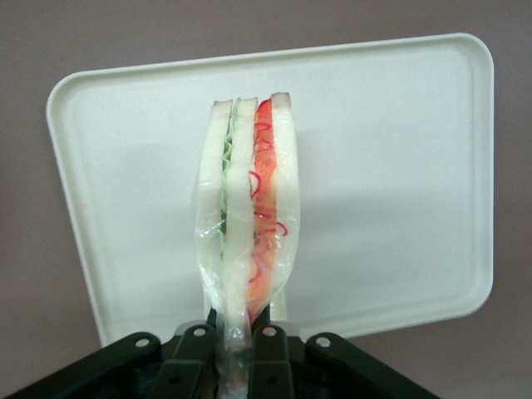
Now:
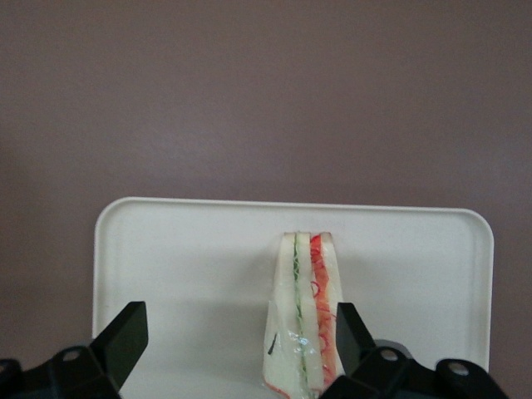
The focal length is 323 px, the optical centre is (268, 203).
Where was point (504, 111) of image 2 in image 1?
out of view
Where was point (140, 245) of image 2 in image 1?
[104, 129]
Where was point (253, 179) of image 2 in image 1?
[219, 32]
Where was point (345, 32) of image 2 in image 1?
out of view
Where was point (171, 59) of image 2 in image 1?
out of view
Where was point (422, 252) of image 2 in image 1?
[417, 92]
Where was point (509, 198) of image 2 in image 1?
[510, 15]
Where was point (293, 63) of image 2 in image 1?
out of view
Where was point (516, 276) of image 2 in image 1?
[517, 105]
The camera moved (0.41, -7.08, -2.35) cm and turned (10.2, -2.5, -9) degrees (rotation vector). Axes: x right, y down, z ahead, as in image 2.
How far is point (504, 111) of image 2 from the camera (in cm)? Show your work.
Same point in image 1: out of view, so can't triangulate
Estimated depth ≈ 31.2 cm
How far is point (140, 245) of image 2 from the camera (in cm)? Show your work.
Same point in image 1: (104, 129)
Lens distortion: small
With the camera's turn undone = (104, 129) rotated by (-10.2, 2.5, 9) degrees = (134, 166)
Disparity in y = 166 − 245 = -79 px
Pixels from centre = 166 − 203 = -37 px
Depth = (focal length × move down − pixels from centre × move ahead) / disparity = (323 × (-7.08) − (-37) × (-2.35)) / (-79) = (-2286.84 − 86.95) / (-79) = -2373.79 / (-79) = 30.0 cm
